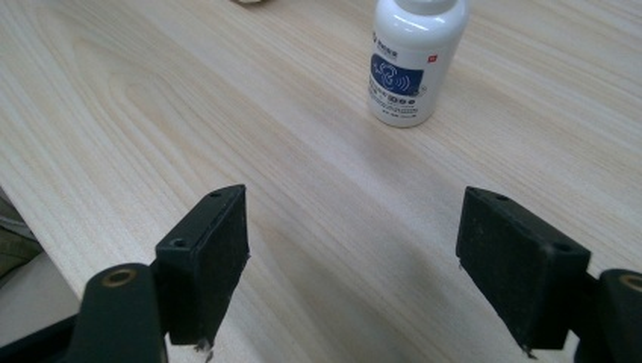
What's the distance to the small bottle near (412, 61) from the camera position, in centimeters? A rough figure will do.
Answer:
11cm or so.
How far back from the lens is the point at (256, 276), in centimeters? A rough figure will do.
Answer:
I'd say 12cm.
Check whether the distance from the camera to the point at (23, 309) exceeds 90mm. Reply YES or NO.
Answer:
YES
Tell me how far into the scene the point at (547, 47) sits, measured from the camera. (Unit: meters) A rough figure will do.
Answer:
Its depth is about 0.16m.
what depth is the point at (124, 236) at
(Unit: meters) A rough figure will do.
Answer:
0.13m or so.
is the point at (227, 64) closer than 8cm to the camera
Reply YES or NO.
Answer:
NO
